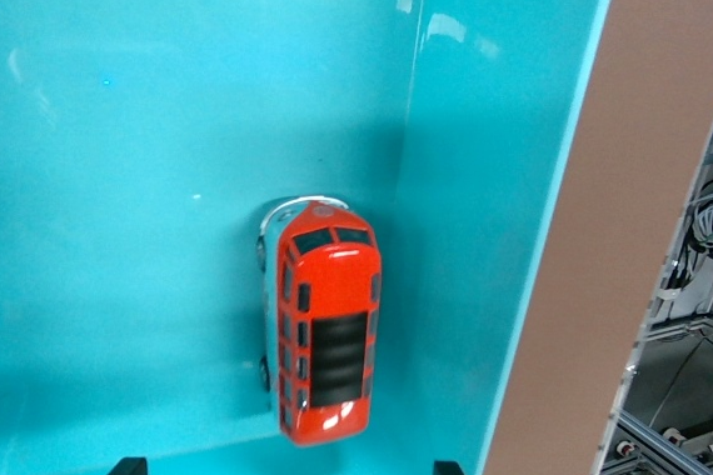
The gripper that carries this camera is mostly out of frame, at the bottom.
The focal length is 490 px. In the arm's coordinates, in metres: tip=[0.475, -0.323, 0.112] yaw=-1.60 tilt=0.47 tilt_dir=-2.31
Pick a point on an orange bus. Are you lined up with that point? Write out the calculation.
Orange bus: pixel (327, 319)
Going straight down, the gripper lands at: (228, 325)
Error right in the image ≈ 0.036 m
Error up in the image ≈ 0.022 m
Image right, in the arm's axes = (cos(yaw), sin(yaw)) = (cos(-1.60), sin(-1.60)) = (-0.029, -1.000)
Image up, in the arm's axes = (-sin(yaw), cos(yaw)) = (1.000, -0.029)
Move = error right * image right + error up * image up = 0.036 * (-0.029, -1.000) + 0.022 * (1.000, -0.029) = (0.021, -0.037) m
New position = tip + move = (0.475, -0.323) + (0.021, -0.037) = (0.496, -0.360) m
Distance to move = sqrt(0.021^2 + (-0.037)^2) = 0.043 m
Lined up (within 0.02 m)? 0.043 >= 0.02, so no
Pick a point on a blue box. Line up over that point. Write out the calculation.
Blue box: pixel (463, 181)
Going straight down, the gripper lands at: (228, 325)
Error right in the image ≈ 0.103 m
Error up in the image ≈ 0.079 m
Image right, in the arm's axes = (cos(yaw), sin(yaw)) = (cos(-1.60), sin(-1.60)) = (-0.029, -1.000)
Image up, in the arm's axes = (-sin(yaw), cos(yaw)) = (1.000, -0.029)
Move = error right * image right + error up * image up = 0.103 * (-0.029, -1.000) + 0.079 * (1.000, -0.029) = (0.076, -0.105) m
New position = tip + move = (0.475, -0.323) + (0.076, -0.105) = (0.551, -0.428) m
Distance to move = sqrt(0.076^2 + (-0.105)^2) = 0.130 m
Lined up before the move (within 0.02 m)? 0.130 >= 0.02, so no
